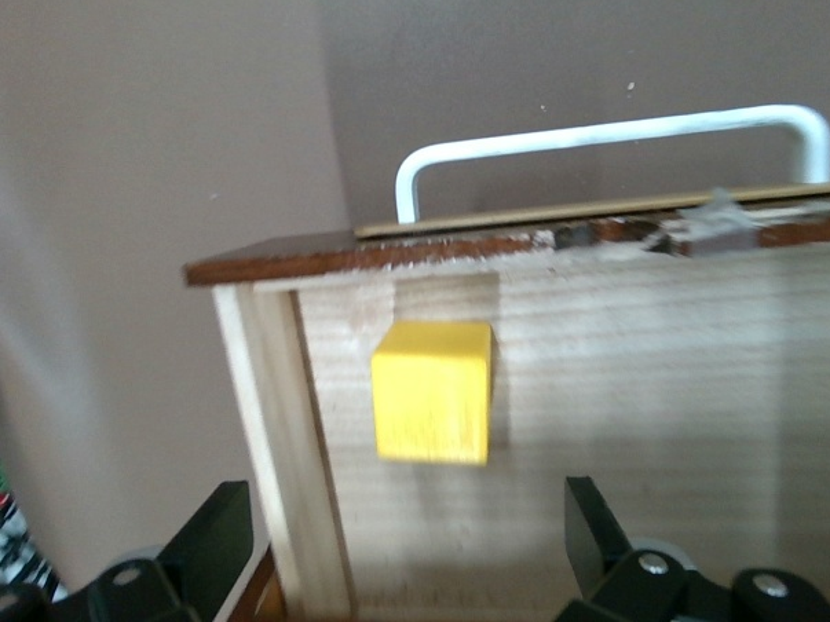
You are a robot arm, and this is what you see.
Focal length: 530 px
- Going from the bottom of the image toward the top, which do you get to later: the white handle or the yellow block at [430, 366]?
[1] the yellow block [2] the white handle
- [2]
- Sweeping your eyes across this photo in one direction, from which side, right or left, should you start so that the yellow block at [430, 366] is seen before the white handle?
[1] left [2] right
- [1]
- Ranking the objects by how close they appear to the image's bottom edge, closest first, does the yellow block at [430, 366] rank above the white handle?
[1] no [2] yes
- [2]
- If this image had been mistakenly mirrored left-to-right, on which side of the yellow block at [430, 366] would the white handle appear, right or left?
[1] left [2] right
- [1]
